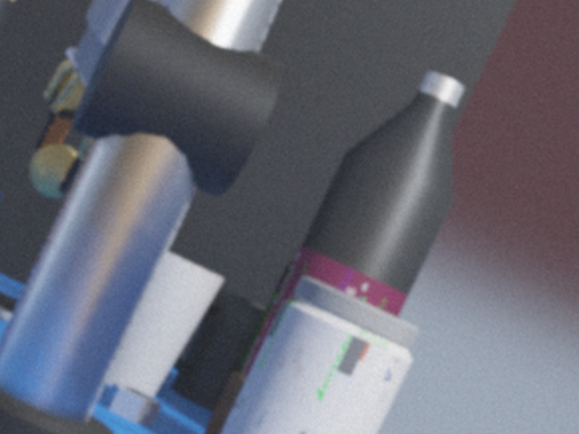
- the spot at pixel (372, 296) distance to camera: 106.7 centimeters
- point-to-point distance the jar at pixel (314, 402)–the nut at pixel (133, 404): 14.4 centimeters
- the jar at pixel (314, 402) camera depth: 87.4 centimeters
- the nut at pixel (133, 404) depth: 95.7 centimeters
